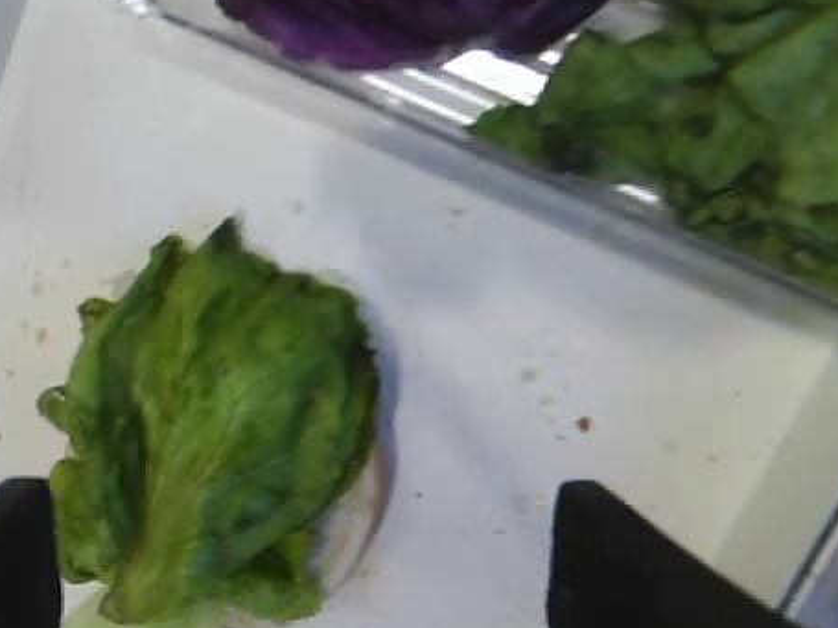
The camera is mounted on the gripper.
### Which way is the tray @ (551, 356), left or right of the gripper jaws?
Right

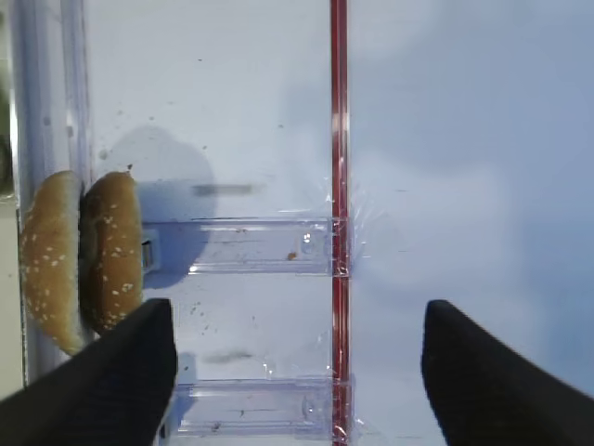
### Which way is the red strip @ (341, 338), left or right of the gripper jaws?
Right

